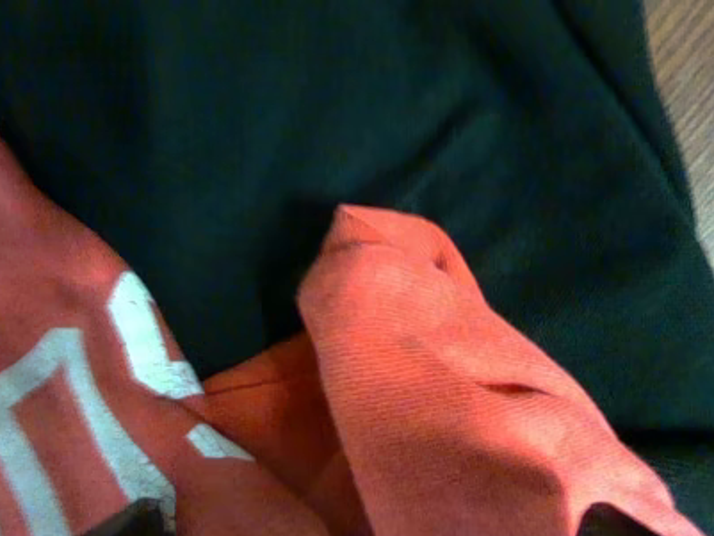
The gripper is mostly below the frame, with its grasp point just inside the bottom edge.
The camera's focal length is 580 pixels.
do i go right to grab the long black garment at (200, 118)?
No.
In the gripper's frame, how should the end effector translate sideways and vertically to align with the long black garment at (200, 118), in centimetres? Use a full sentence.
The in-plane displacement from the gripper axis to the long black garment at (200, 118) amounts to 3.9 centimetres left and 5.8 centimetres up.
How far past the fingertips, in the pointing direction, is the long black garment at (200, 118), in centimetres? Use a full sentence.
The forward distance from the fingertips along the gripper's pointing direction to the long black garment at (200, 118) is 6.5 centimetres.
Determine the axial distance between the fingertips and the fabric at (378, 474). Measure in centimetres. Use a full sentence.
Along the gripper's pointing direction, the fabric at (378, 474) lies ahead of the fingertips by 1.5 centimetres.
